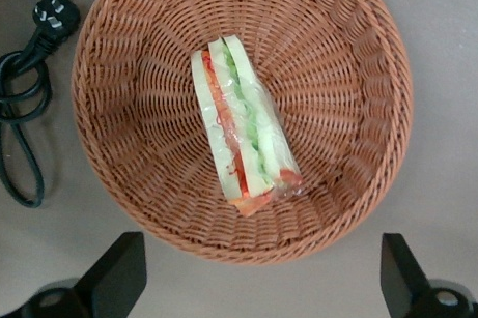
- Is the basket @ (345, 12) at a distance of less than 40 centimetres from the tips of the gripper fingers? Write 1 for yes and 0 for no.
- 1
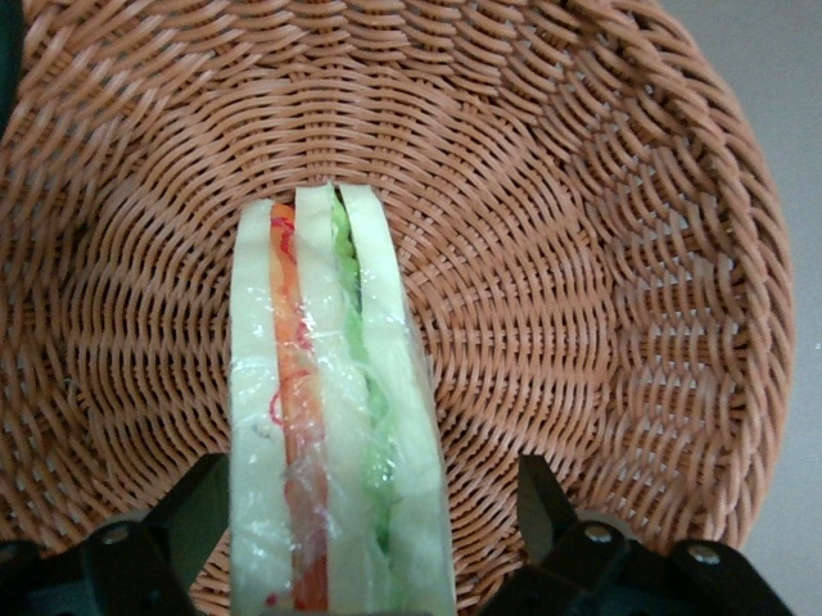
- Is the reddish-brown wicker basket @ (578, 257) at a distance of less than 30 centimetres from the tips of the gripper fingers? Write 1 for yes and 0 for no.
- 1
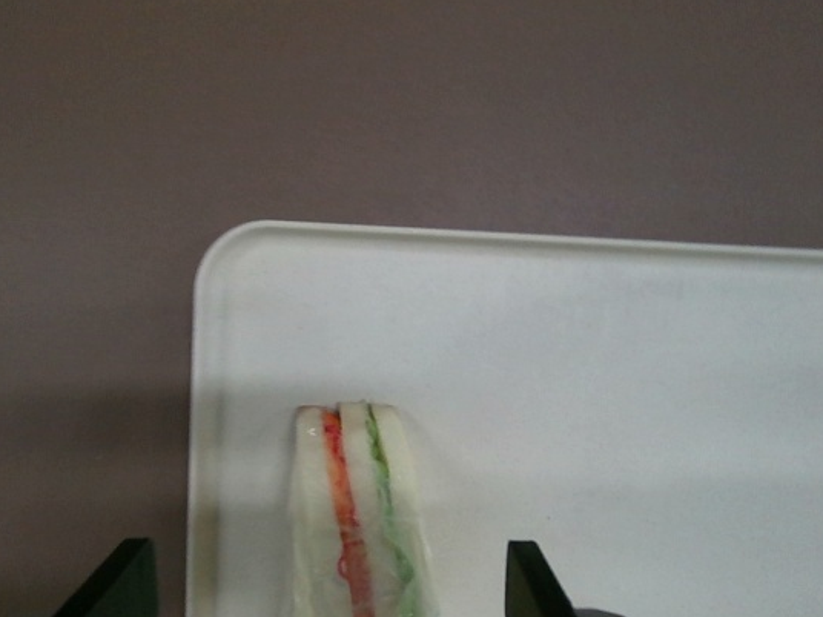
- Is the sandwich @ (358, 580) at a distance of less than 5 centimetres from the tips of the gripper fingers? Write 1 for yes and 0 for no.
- 0
